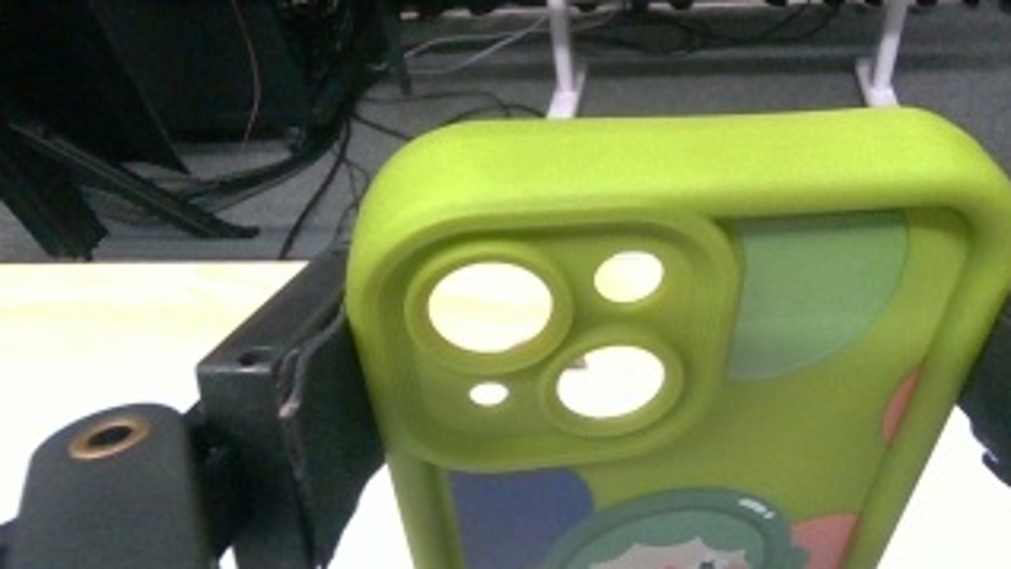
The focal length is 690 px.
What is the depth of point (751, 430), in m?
0.086
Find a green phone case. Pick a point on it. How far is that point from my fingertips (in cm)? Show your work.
Where the fingertips would meet: at (661, 273), depth ≈ 11.2 cm
Green phone case: at (681, 379), depth ≈ 7.8 cm
Ahead = object depth - fingertip depth = 7.8 - 11.2 = -3.4 cm
Right of the fingertips ≈ 0.0 cm
Down from the fingertips ≈ 1.0 cm
Total distance = sqrt(ahead^2 + right^2 + down^2) = sqrt((-3.4)^2 + 0.0^2 + 1.0^2) = 3.5 cm
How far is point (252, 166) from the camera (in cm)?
157.2
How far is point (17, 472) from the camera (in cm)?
31.4
